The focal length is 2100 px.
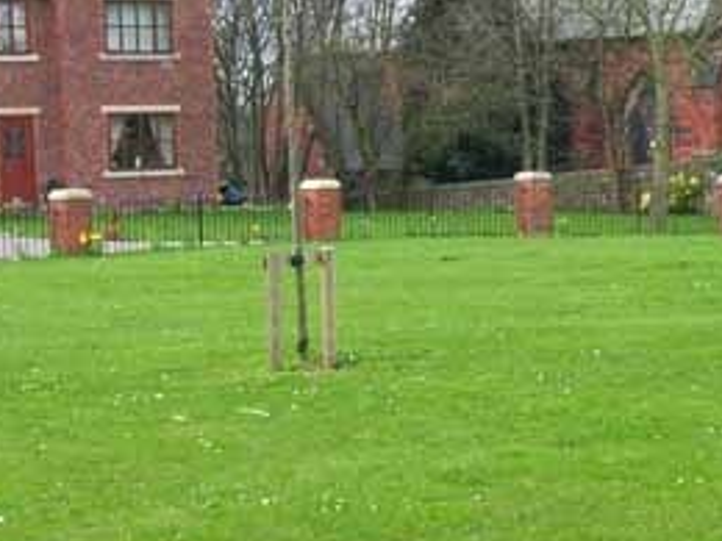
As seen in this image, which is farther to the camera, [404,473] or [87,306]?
[87,306]

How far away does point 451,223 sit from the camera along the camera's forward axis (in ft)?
134

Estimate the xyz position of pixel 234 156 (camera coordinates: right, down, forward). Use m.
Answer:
(-3.55, -3.21, 59.51)

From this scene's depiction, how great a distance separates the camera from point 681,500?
438 inches

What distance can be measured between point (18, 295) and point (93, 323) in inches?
170

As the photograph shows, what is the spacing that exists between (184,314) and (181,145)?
3229 cm

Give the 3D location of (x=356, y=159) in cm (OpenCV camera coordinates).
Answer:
(-10, -286, 5419)

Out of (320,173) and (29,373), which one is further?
(320,173)

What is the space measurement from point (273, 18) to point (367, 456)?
40438mm

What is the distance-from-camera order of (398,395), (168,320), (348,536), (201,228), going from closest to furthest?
(348,536)
(398,395)
(168,320)
(201,228)

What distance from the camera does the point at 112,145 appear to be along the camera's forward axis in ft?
173

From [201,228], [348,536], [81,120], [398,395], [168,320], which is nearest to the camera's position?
[348,536]

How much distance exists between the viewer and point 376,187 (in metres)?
53.4

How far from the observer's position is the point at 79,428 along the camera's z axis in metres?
14.2

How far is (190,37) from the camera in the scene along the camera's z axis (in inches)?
2103

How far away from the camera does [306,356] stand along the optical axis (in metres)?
17.0

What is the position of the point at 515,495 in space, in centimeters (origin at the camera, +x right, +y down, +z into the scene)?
(84, 122, 1143)

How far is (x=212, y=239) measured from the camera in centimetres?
3902

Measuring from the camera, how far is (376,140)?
53.1 metres

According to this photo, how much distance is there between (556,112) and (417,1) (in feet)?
16.4

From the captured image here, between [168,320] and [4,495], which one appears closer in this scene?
[4,495]

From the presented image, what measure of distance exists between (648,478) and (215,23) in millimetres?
45967

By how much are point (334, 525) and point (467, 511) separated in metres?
0.71
